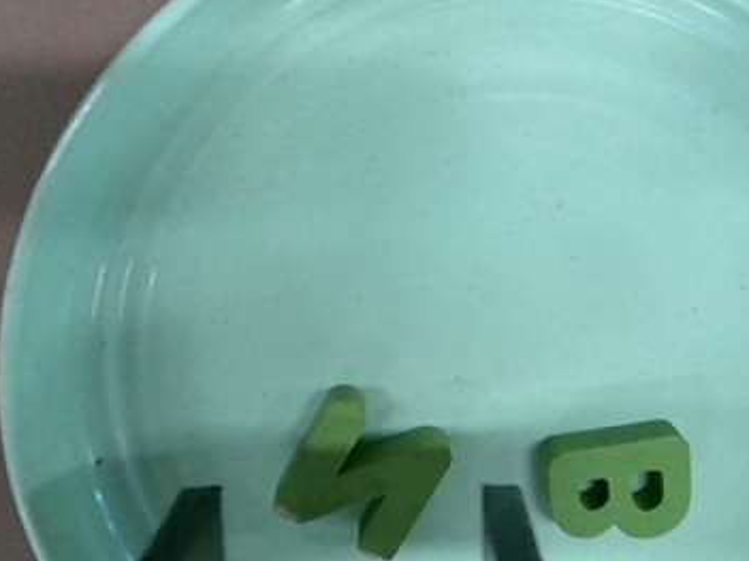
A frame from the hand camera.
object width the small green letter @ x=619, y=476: 3.1 cm.
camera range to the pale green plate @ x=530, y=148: 16.4 cm.
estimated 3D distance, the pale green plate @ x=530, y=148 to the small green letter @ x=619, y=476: 7.4 cm.
